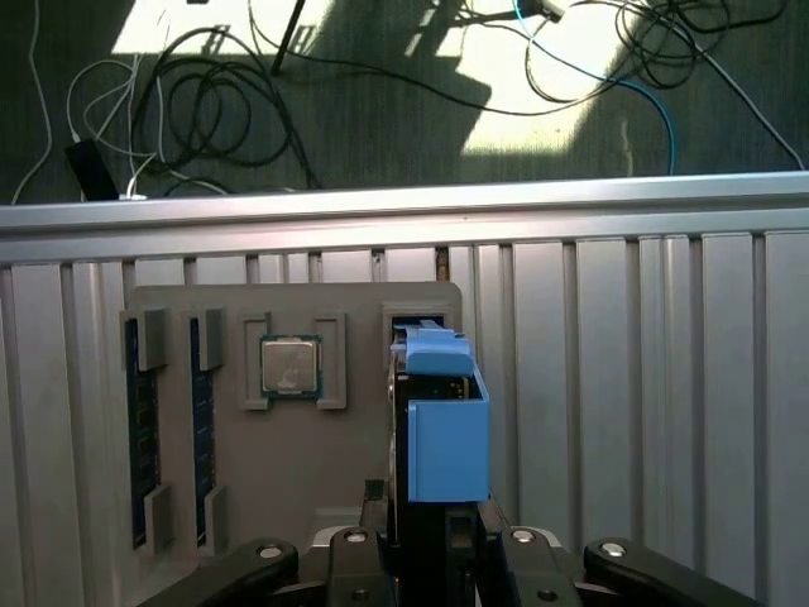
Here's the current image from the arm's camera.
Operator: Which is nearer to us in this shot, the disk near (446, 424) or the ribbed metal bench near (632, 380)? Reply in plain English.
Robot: Of the disk near (446, 424) and the ribbed metal bench near (632, 380), nearest the camera position is the disk.
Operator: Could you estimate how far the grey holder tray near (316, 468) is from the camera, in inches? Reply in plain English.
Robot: The z-distance from the camera to the grey holder tray near (316, 468) is 12.2 in.
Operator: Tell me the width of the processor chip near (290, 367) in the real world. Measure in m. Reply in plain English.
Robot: Edge to edge, the processor chip near (290, 367) spans 0.036 m.
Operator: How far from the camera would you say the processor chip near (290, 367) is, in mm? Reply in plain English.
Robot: The range from the camera to the processor chip near (290, 367) is 295 mm.
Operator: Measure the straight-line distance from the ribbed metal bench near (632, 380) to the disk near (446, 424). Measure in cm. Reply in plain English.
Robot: The ribbed metal bench near (632, 380) and the disk near (446, 424) sit about 24.2 cm from each other.
